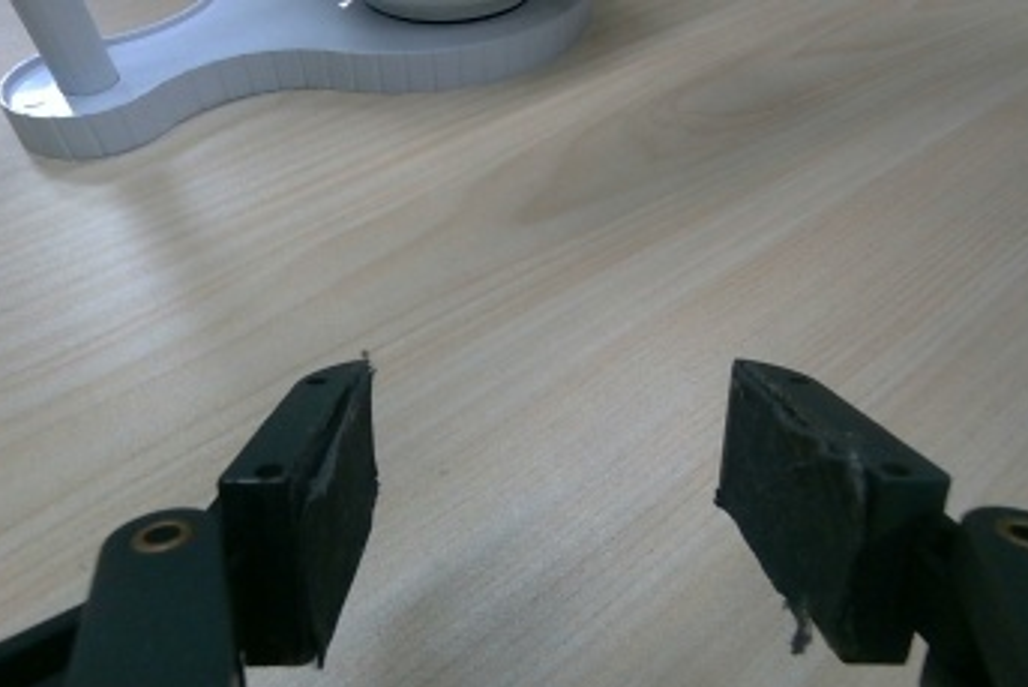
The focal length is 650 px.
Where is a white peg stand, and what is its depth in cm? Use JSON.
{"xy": [238, 49], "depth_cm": 24.3}
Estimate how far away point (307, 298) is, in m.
0.179
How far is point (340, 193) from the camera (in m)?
0.209
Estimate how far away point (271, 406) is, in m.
0.156
